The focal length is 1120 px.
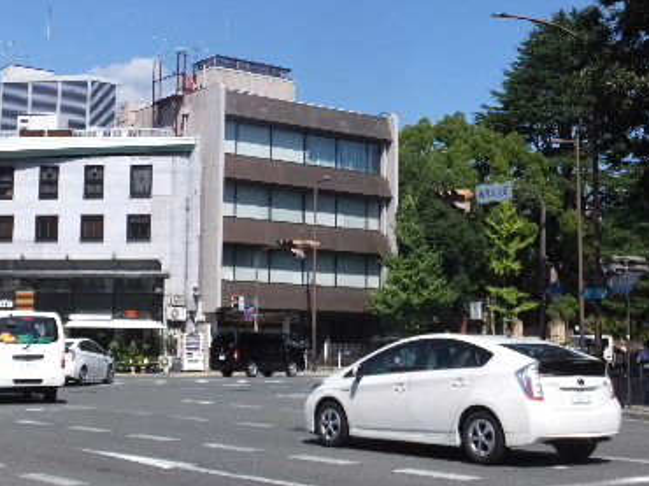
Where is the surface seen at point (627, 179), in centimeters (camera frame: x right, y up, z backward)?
(1720, 359, -6402)

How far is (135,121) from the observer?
72007 millimetres

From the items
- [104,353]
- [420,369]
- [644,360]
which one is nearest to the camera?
[420,369]

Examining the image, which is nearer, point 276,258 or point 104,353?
point 104,353

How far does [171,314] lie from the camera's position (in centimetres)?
5859

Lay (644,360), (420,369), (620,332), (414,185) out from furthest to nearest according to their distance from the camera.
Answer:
(620,332)
(414,185)
(644,360)
(420,369)

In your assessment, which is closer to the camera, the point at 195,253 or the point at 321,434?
the point at 321,434

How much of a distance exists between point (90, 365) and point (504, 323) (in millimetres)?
34793

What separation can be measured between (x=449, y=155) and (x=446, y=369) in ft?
180

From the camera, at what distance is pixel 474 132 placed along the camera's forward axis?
2674 inches

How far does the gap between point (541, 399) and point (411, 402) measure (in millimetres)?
1787

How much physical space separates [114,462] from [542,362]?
520 centimetres

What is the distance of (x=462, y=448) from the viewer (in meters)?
13.7

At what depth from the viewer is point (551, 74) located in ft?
229

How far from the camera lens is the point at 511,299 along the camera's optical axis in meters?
63.2

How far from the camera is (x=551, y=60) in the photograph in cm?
6965

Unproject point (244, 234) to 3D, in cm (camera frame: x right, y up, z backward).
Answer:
(-439, 49, -6185)

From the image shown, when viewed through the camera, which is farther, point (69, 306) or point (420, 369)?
point (69, 306)

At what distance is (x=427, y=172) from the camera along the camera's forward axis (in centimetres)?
6628

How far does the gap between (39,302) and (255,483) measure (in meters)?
50.0

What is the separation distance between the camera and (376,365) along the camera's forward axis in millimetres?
14692

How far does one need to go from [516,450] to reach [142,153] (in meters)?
47.7

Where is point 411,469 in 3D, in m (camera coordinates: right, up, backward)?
(0.98, -2.57, -12.85)
